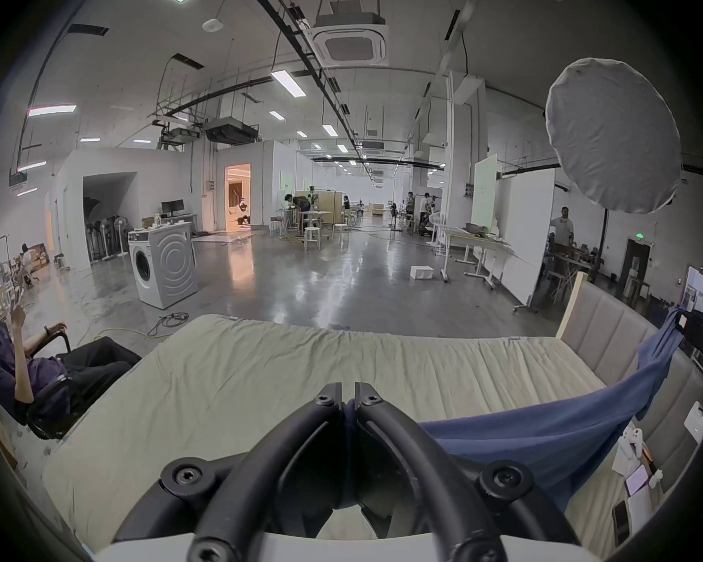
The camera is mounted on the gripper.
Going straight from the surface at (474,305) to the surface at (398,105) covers 6.66 m.
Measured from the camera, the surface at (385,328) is 1.89 m away.
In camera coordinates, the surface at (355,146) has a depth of 6.61 m.
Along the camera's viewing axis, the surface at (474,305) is 2.39 m out.
